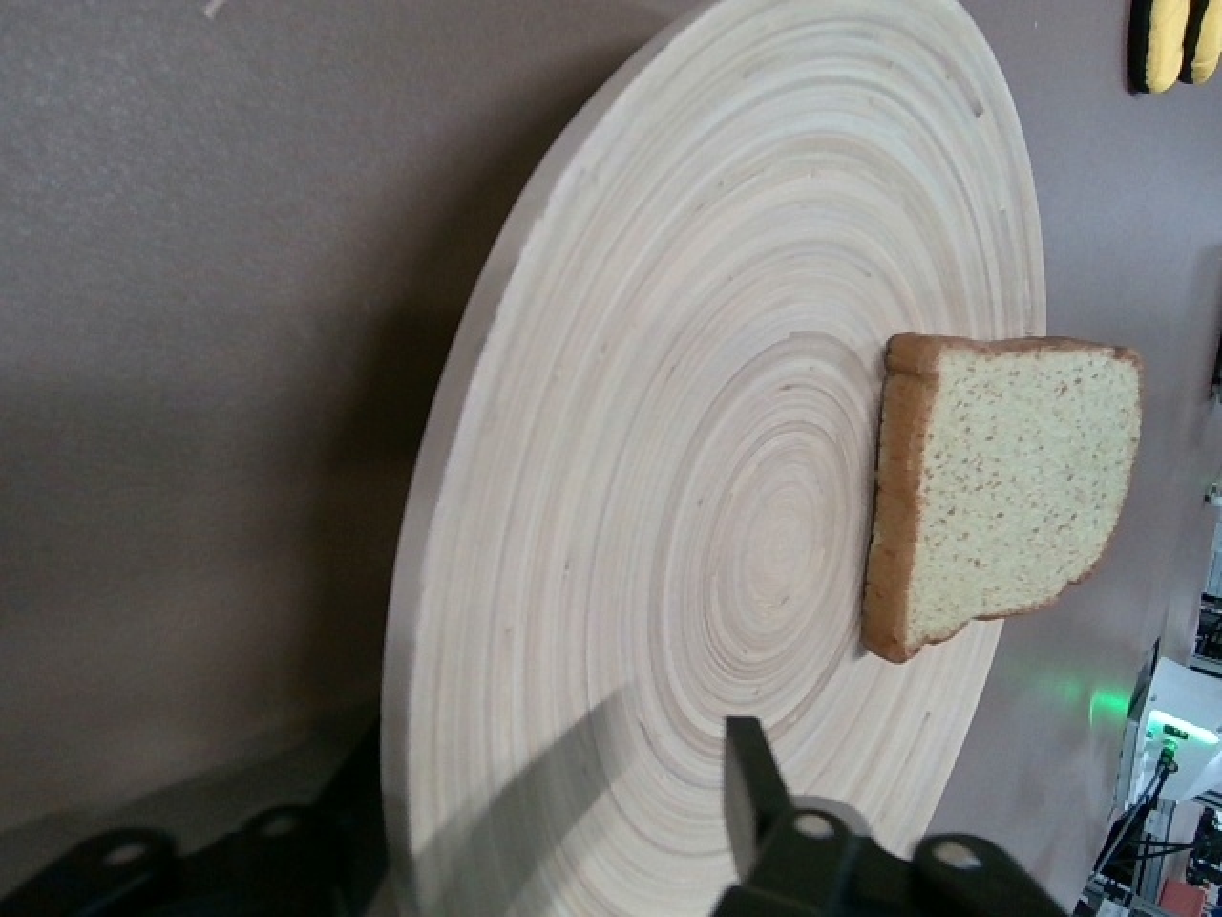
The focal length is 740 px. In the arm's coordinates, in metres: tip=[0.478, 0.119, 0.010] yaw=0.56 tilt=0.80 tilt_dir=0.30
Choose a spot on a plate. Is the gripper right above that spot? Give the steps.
Plate: pixel (650, 495)
Going straight down, the gripper lands at: (570, 746)
Error right in the image ≈ 0.031 m
Error up in the image ≈ 0.050 m
Image right, in the arm's axes = (cos(yaw), sin(yaw)) = (cos(0.56), sin(0.56)) = (0.847, 0.531)
Image up, in the arm's axes = (-sin(yaw), cos(yaw)) = (-0.531, 0.847)
Move = error right · image right + error up · image up = 0.031 · (0.847, 0.531) + 0.050 · (-0.531, 0.847) = (0.000, 0.059) m
Target = tip + move = (0.478, 0.119) + (0.000, 0.059) = (0.478, 0.178) m
Length of the move = √(0.000² + 0.059²) = 0.059 m
Lined up (within 0.02 m)? 0.059 ≥ 0.02, so no
